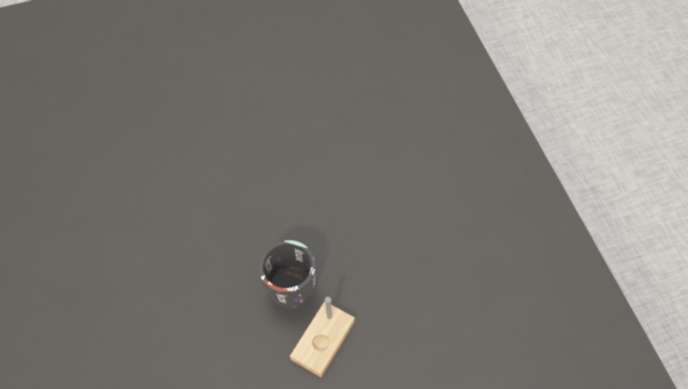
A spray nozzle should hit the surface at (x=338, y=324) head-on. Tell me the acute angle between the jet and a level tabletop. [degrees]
90
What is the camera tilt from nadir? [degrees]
30
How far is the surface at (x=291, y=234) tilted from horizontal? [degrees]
0
